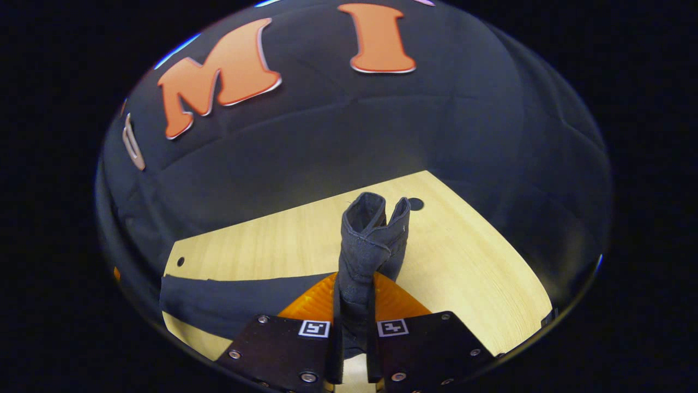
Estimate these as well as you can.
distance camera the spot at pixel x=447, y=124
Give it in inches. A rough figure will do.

17

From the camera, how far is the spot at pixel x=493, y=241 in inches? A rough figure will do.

11

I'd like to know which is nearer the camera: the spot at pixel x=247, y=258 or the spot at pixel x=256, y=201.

spot at pixel x=247, y=258

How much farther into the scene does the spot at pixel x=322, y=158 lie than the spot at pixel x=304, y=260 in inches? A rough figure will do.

3

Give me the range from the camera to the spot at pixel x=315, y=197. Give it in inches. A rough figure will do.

21

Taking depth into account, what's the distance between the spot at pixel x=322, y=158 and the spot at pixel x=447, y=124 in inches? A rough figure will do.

15

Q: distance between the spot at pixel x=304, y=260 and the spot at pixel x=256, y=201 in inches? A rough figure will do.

10

